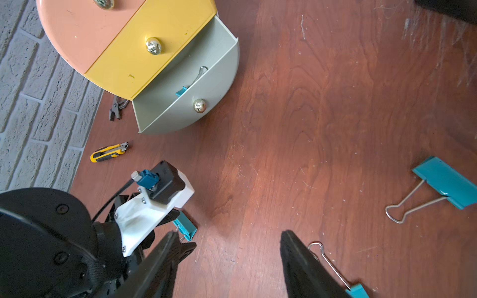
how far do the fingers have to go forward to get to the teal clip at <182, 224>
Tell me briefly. Something like 6.0 in.
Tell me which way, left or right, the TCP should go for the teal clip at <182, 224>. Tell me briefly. Going by the photo, left.
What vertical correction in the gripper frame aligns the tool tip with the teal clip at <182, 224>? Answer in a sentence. Move 6.6 in down.
